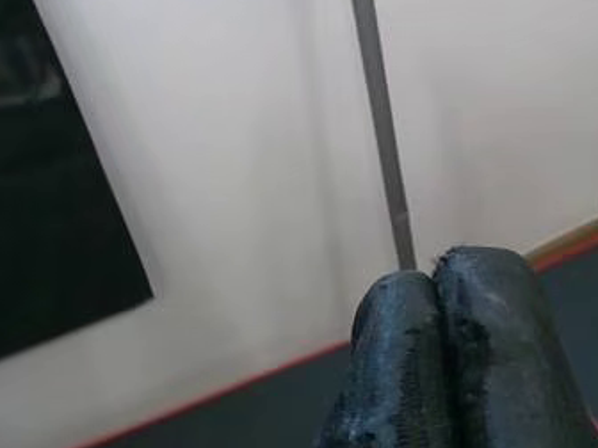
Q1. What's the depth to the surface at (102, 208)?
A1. approximately 713 millimetres

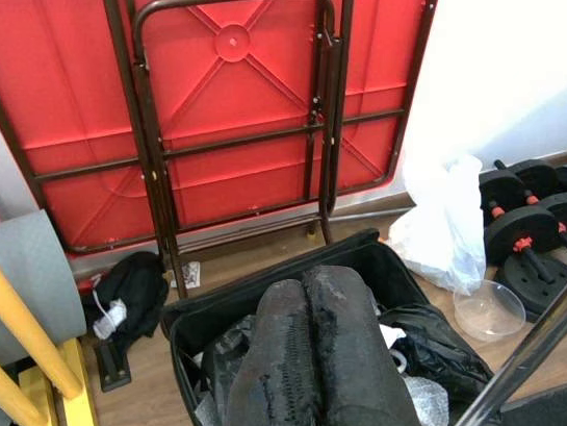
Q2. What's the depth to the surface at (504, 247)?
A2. approximately 1083 millimetres

